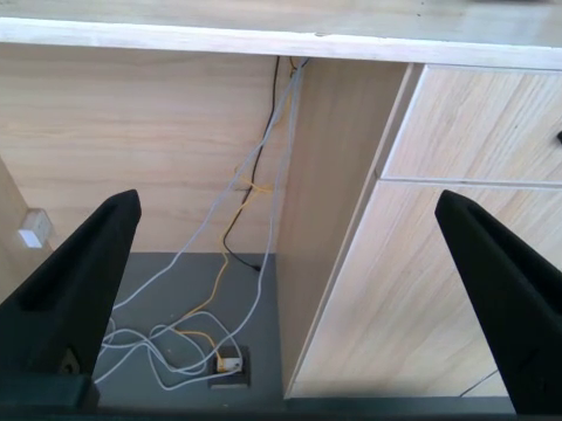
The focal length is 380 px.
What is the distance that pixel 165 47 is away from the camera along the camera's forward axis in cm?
30.2

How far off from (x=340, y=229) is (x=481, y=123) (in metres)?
0.219

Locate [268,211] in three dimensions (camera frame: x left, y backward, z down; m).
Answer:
(0.038, -1.172, 0.003)

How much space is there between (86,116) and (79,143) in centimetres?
9.0

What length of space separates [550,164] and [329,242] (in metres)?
0.285

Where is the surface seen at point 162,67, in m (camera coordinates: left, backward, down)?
(0.257, -0.839, -0.309)

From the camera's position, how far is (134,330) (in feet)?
3.665

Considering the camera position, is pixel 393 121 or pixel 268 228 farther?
pixel 268 228

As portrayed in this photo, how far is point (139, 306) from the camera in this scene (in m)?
1.164

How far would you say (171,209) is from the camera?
45.47 inches

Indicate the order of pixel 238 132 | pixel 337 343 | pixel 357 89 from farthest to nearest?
pixel 238 132
pixel 337 343
pixel 357 89

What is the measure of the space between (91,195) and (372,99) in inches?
36.89

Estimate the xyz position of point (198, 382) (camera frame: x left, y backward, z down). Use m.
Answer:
(0.226, -1.053, 0.472)

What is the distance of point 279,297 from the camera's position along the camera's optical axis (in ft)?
3.894

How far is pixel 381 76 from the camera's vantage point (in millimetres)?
396

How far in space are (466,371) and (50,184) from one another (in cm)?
113.9

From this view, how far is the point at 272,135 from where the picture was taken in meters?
0.966

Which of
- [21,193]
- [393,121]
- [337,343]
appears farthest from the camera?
[21,193]

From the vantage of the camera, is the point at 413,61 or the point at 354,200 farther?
the point at 354,200

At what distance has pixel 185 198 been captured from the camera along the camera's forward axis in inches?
44.28

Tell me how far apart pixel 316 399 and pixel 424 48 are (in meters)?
0.891

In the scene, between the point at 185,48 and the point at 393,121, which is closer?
the point at 185,48

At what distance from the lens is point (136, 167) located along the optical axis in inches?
40.72
